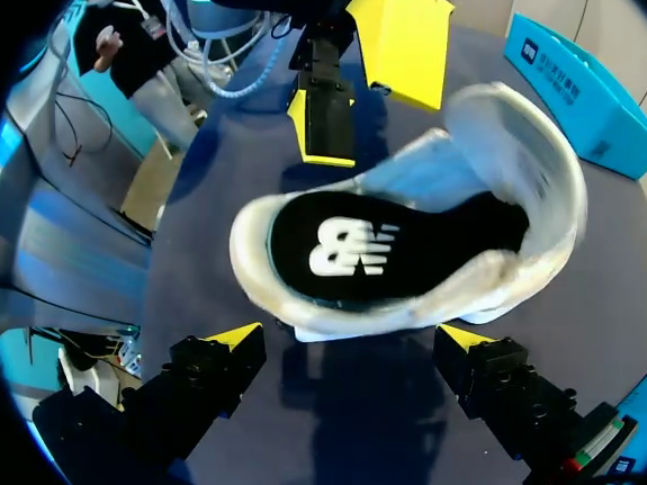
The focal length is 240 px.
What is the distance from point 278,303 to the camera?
0.340 ft

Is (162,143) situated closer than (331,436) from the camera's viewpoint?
No

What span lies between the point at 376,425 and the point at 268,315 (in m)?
0.138

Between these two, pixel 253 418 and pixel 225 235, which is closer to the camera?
pixel 253 418

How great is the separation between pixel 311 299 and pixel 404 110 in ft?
0.916

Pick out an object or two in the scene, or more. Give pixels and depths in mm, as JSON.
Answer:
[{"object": "shoe", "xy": [396, 248], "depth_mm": 133}]

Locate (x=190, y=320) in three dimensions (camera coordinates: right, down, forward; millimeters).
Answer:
(-145, 82, 218)

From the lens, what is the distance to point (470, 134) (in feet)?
0.270

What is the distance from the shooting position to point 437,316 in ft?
0.310

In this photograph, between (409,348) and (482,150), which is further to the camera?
(409,348)

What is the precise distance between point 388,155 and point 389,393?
0.237 m

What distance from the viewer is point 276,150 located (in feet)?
0.905

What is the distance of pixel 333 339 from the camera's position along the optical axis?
0.185 metres

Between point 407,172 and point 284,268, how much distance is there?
0.282 feet

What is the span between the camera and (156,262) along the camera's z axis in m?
0.255

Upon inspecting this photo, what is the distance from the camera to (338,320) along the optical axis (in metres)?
0.107

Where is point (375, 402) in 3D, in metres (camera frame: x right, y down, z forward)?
(0.039, 0.133, 0.161)

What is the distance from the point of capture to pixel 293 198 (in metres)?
0.116
